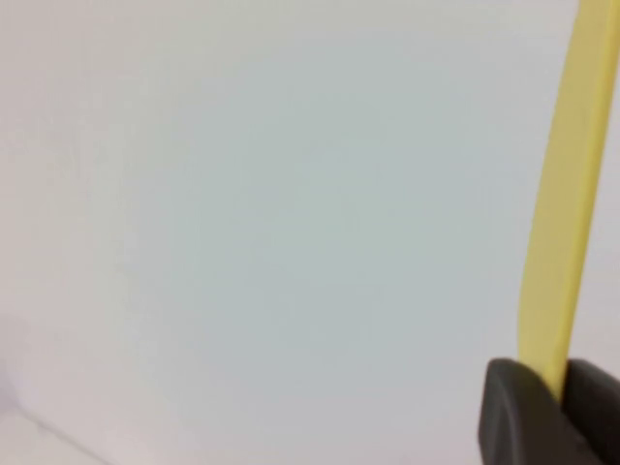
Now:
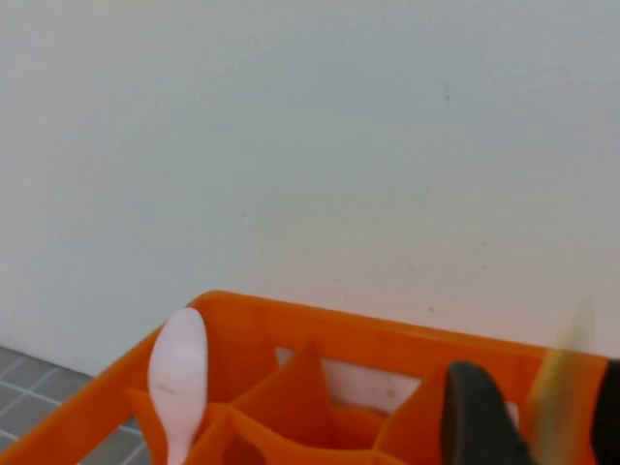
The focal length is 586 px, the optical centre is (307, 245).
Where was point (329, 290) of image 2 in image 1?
out of view
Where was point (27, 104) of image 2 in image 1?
[308, 383]
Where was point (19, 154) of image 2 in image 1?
[291, 415]
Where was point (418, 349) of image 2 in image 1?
out of view
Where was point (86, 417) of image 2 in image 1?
out of view
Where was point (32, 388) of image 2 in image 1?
out of view
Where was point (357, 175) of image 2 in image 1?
out of view
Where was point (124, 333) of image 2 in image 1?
out of view
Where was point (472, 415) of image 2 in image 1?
on the gripper
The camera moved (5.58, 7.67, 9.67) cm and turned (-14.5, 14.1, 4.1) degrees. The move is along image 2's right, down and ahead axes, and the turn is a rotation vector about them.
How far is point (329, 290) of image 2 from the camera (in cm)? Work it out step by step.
In image 1: out of view, so can't triangulate
Estimated depth ≈ 30.4 cm
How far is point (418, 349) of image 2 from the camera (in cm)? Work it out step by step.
In image 1: out of view, so can't triangulate
Estimated depth ≈ 26.9 cm
